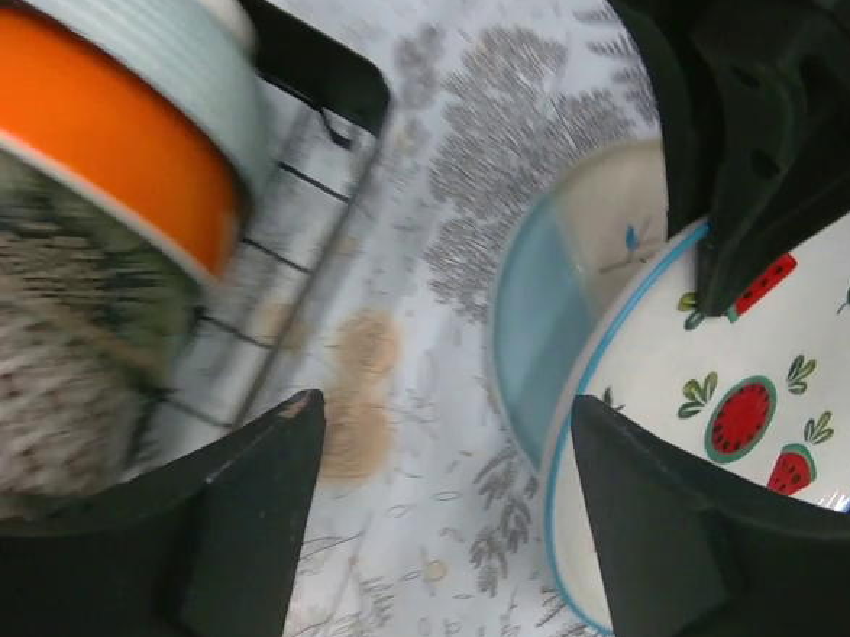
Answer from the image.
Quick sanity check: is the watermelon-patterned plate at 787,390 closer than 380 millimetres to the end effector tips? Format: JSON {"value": true}
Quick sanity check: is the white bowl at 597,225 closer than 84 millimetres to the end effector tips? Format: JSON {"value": false}
